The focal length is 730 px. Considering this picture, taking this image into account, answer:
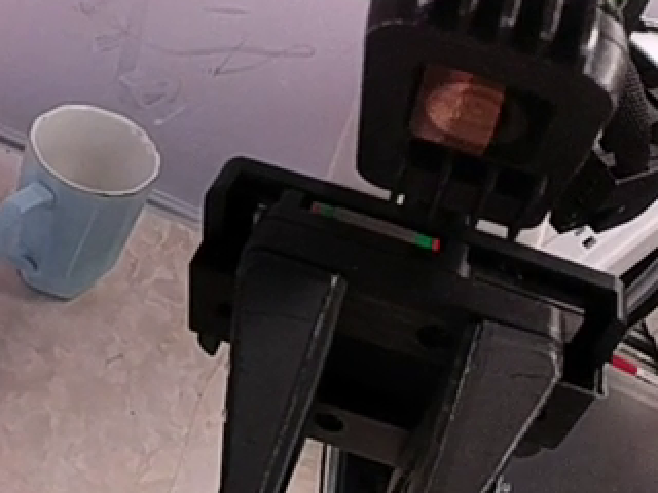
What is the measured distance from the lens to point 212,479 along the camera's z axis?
1.406ft

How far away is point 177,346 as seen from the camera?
1.607ft

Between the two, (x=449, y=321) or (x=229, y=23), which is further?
(x=229, y=23)

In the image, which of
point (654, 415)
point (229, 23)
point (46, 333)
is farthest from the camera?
point (654, 415)

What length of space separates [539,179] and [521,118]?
0.015 meters

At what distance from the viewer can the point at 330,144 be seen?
0.624 m

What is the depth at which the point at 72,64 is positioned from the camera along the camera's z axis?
58.5cm

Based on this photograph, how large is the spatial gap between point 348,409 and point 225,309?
0.039 metres

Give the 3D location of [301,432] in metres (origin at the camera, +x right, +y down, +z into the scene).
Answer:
(-0.005, 0.036, 0.139)

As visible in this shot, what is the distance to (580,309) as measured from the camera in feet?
0.518

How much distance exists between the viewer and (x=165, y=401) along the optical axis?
0.452m

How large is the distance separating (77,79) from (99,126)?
0.573ft

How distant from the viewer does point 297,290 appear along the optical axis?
0.145 m

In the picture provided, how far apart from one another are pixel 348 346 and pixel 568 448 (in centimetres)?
51.7

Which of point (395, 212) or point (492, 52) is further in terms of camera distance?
point (395, 212)

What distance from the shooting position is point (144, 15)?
0.556 meters

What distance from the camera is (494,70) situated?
9.1cm

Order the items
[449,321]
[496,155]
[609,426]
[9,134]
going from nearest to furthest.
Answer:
[496,155] → [449,321] → [9,134] → [609,426]

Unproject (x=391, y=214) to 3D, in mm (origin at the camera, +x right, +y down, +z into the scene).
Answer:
(14, -7, 159)

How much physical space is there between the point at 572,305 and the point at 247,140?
494mm

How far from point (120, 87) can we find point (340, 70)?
0.188 metres

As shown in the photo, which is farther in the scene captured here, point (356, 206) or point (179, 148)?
point (179, 148)

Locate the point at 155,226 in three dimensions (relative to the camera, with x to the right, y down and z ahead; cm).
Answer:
(-13.7, -1.6, 56.3)
